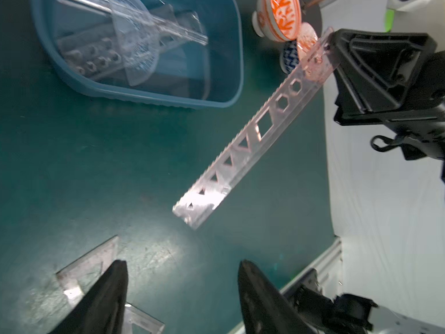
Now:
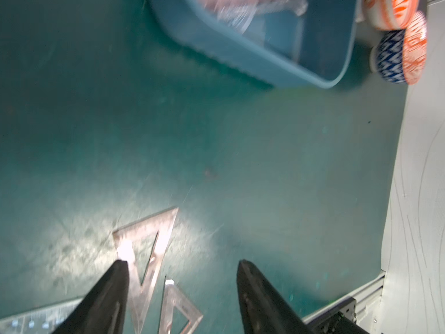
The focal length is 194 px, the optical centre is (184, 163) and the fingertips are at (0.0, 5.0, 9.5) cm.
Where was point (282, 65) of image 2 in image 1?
[180, 101]
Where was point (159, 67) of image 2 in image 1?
[76, 120]
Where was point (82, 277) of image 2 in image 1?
[31, 322]
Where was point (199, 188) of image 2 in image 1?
[136, 213]
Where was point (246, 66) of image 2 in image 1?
[158, 103]
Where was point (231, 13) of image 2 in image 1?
[137, 58]
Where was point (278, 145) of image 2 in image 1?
[209, 156]
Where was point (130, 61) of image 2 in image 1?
[45, 122]
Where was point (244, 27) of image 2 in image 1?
[152, 68]
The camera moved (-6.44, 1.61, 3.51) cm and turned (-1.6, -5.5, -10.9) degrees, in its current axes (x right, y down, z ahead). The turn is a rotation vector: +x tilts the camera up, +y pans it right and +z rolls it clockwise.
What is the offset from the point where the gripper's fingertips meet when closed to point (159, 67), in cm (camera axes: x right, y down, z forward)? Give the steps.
Same point in image 1: (76, 120)
Lens distortion: small
Without the rotation = (76, 120) rotated by (1.6, 5.5, 10.9) degrees = (108, 99)
Disparity in x = 108 − 159 = -51 px
Pixels from centre = 108 − 184 = -76 px
Depth = (focal length × move right − pixels from centre × move ahead) ÷ disparity = (194 × (-6.44) − (-76) × 3.51) ÷ (-51) = (-1249.36 − (-266.76)) ÷ (-51) = -982.6 ÷ (-51) = 19.3 cm
Right of the camera ≈ -2.5 cm
Down from the camera ≈ -9.0 cm
Offset = (right, down, depth) − fingertips = (-2.5, -9.0, 19.3) − (0.0, 5.0, 9.5) = (-2.5, -14.0, 9.8) cm
Between the fingers? no
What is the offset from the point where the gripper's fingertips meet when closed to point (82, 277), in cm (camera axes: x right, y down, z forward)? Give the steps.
Same point in image 1: (31, 322)
Lens distortion: small
Without the rotation = (31, 322) rotated by (1.6, 5.5, 10.9) degrees = (38, 275)
Disparity in x = 38 − 82 = -44 px
Pixels from centre = 38 − 184 = -146 px
Depth = (focal length × move right − pixels from centre × move ahead) ÷ disparity = (194 × (-6.44) − (-146) × 3.51) ÷ (-44) = (-1249.36 − (-512.46)) ÷ (-44) = -736.9 ÷ (-44) = 16.7 cm
Right of the camera ≈ -8.7 cm
Down from the camera ≈ 9.1 cm
Offset = (right, down, depth) − fingertips = (-8.7, 9.1, 16.7) − (0.0, 5.0, 9.5) = (-8.7, 4.1, 7.2) cm
Between the fingers? no
